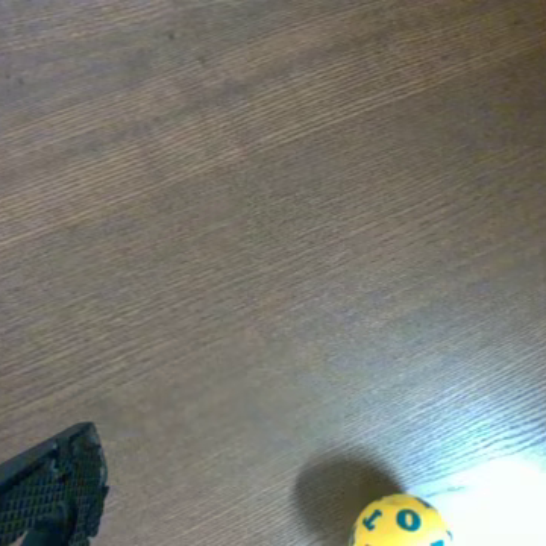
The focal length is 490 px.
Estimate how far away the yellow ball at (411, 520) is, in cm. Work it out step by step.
Real size ≈ 4.9 cm
Opposite edges: (358, 520), (442, 520)
Size in pixels = 442 - 358 = 84 px
Depth = focal length × real size / size in pixels = 490 × 4.9 / 84 = 28.6 cm
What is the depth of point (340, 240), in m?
0.34
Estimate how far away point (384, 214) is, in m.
0.35
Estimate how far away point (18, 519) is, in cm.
7.0
